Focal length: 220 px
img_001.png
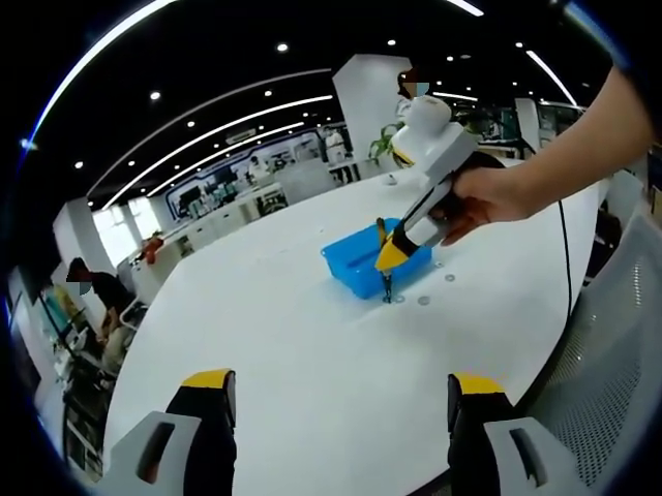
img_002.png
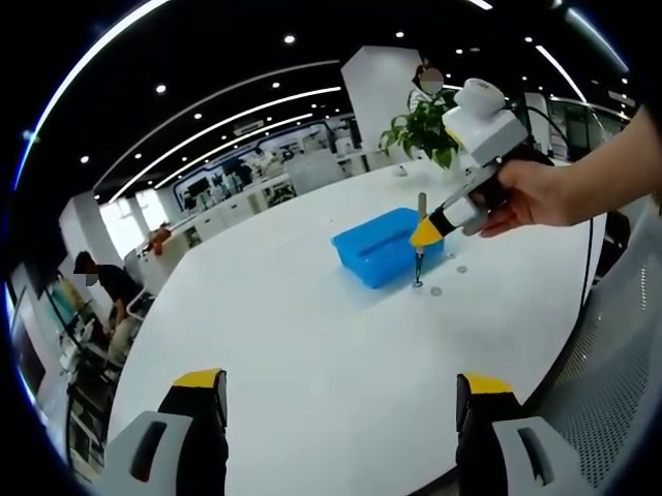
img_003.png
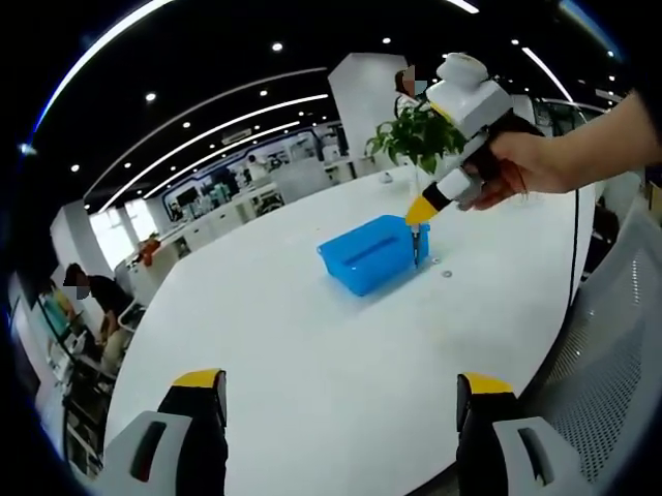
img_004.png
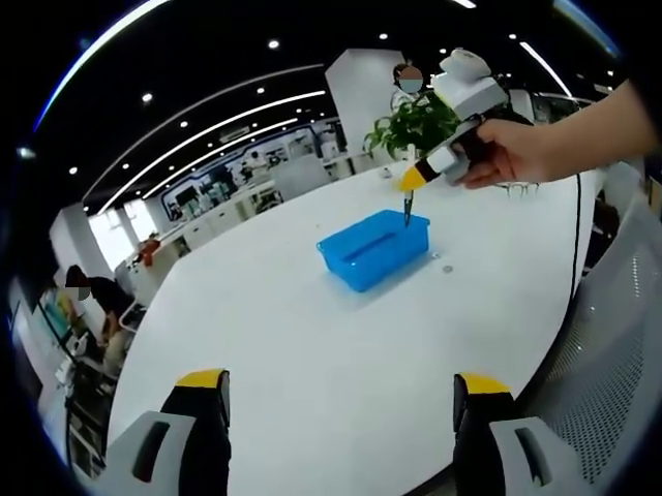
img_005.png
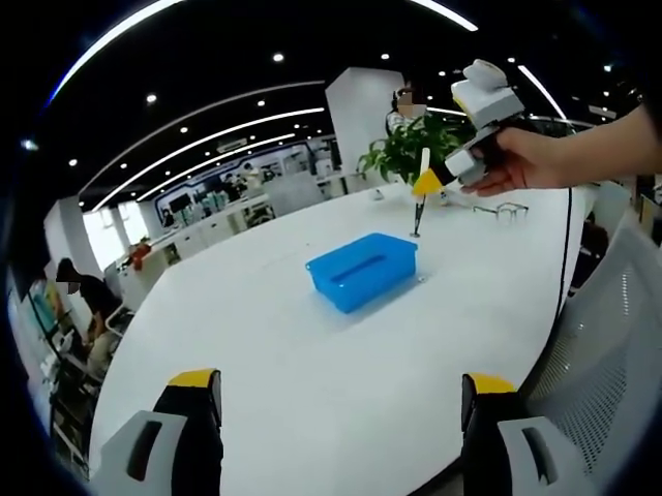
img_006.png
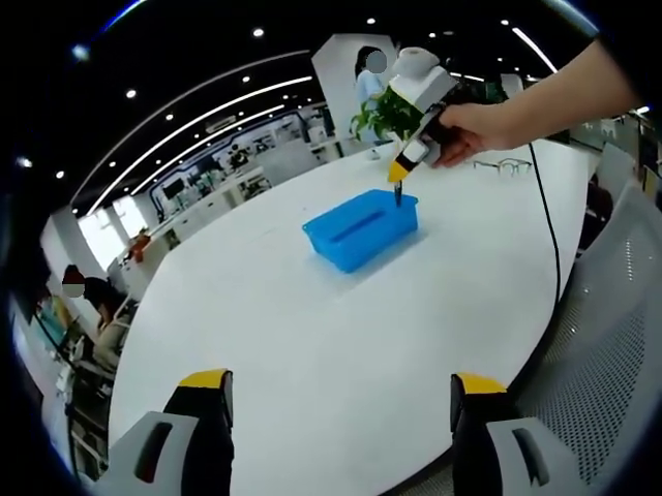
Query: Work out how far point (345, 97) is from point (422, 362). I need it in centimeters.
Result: 362.2
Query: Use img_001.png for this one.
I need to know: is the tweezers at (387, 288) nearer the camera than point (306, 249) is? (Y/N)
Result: Y
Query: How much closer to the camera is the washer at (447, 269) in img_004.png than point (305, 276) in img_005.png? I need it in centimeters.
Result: 15.5
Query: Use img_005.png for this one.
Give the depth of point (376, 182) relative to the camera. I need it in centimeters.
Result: 286.5
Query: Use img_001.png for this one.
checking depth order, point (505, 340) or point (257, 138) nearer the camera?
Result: point (505, 340)
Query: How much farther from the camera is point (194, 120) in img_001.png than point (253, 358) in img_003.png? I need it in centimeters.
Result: 236.5
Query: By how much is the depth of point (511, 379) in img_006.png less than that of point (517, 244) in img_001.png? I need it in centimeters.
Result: 18.9
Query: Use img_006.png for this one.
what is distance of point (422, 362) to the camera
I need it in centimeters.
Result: 18.2
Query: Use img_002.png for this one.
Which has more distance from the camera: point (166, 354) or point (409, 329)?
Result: point (166, 354)
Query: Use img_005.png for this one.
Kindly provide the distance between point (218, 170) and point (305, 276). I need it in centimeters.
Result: 533.6
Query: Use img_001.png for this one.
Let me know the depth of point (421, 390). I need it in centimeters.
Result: 18.1
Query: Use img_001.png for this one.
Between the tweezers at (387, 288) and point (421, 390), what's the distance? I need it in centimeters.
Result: 14.3
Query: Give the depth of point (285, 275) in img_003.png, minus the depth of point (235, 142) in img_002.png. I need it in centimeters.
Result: -373.8
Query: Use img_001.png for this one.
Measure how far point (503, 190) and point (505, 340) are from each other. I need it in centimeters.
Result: 16.3
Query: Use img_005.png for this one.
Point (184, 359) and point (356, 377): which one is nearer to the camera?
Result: point (356, 377)
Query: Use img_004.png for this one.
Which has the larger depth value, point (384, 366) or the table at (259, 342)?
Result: table at (259, 342)
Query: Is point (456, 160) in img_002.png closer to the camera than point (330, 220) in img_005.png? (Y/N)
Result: Y
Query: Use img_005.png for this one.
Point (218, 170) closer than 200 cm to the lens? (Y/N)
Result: N
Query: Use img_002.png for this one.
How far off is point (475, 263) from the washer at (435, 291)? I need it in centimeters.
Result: 9.3
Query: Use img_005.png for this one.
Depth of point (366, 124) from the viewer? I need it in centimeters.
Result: 270.5
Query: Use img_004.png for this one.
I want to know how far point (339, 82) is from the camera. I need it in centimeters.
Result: 261.0
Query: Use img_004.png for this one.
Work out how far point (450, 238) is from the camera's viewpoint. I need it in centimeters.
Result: 37.4
